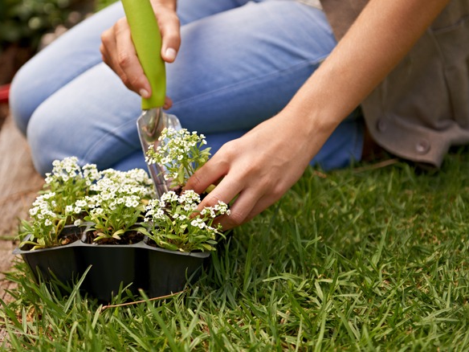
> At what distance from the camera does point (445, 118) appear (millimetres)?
1153 mm
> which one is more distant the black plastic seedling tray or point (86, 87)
point (86, 87)
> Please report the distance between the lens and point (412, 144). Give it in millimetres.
1131 mm
